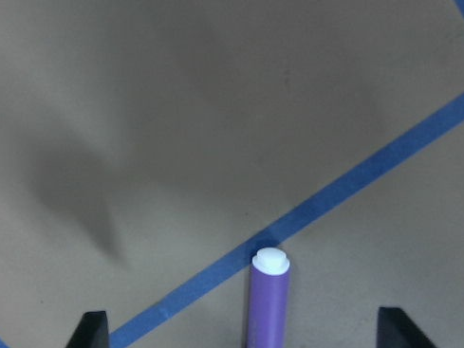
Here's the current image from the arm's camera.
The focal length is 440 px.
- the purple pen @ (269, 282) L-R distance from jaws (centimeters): 1.3 right
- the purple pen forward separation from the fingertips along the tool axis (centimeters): 1.6
